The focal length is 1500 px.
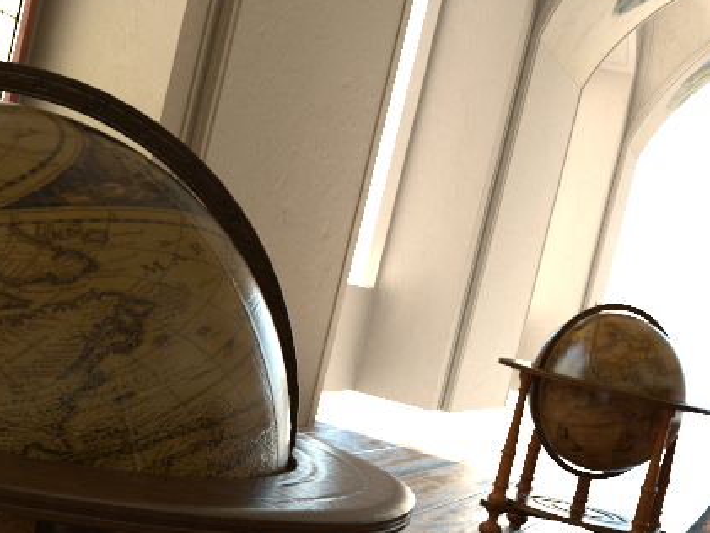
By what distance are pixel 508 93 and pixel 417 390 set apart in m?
3.31

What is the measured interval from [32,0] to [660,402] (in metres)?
4.13

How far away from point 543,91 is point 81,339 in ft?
52.0

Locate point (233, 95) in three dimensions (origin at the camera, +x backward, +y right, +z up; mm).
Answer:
(-9116, -734, 1030)

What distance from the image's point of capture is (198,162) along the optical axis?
2200mm

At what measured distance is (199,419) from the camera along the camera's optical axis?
1.82m

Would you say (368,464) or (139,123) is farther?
(368,464)

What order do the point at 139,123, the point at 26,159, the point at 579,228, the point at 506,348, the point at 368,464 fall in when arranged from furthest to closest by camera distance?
the point at 579,228
the point at 506,348
the point at 368,464
the point at 139,123
the point at 26,159

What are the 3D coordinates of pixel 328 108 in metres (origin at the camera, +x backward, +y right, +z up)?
(-10.71, -0.19, 1.11)

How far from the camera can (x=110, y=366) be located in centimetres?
174

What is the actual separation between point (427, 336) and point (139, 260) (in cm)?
1426

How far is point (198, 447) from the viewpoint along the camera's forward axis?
5.95 ft

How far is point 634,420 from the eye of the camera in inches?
317

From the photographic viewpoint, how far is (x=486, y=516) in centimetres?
908

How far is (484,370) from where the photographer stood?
57.9 feet

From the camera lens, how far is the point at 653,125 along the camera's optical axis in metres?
24.7

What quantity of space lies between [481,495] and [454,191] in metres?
6.48

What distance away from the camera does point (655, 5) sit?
63.2ft

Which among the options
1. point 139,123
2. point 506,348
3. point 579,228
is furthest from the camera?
point 579,228

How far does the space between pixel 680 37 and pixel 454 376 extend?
9.08 meters

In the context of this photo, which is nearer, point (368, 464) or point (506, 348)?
point (368, 464)

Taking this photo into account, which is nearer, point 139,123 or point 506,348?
point 139,123

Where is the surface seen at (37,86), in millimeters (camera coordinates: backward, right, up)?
(-2083, -438, 247)
